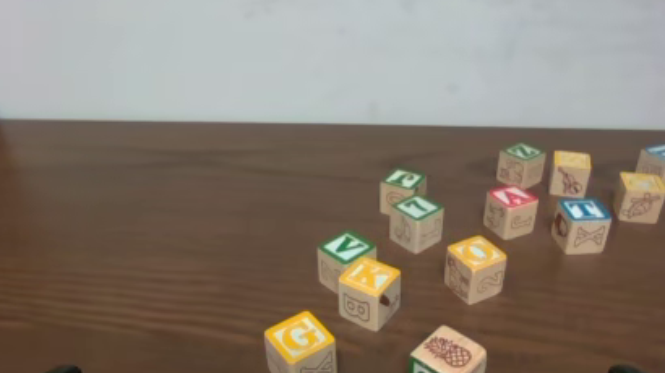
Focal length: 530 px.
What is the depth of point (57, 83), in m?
0.649
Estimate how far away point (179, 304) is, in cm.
36.1
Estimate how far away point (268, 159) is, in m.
0.548
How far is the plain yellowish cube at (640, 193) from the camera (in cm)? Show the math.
True span ≈ 3.8 cm
Edge pixels: (637, 221), (643, 174)
Span in pixels = √((643 - 637)² + (221 - 174)²) = 47 px
Distance = focal length × true span / span in pixels = 530 × 3.8 / 47 = 42.9 cm
